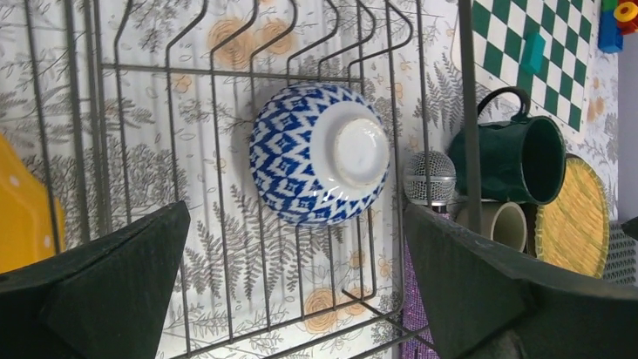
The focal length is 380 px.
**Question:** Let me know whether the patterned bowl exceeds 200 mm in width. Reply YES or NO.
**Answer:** NO

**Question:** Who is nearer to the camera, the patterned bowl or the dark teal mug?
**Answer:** the patterned bowl

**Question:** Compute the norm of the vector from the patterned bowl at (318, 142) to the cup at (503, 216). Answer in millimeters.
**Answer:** 284 mm

